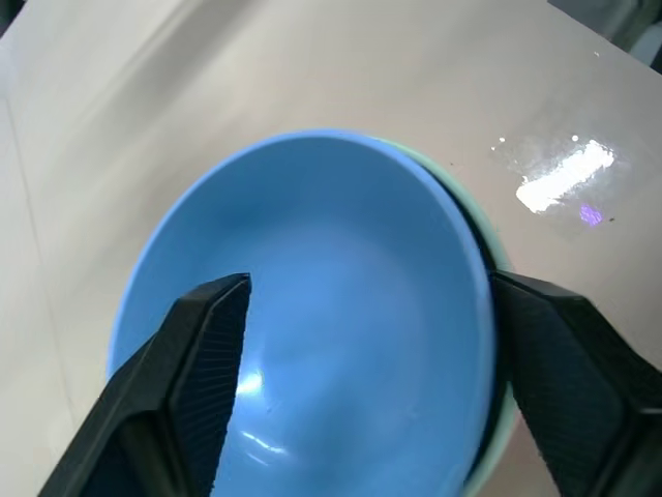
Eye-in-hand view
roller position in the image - No roller in view.
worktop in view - Yes.
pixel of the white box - Not found.
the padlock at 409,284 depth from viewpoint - Padlock not visible.
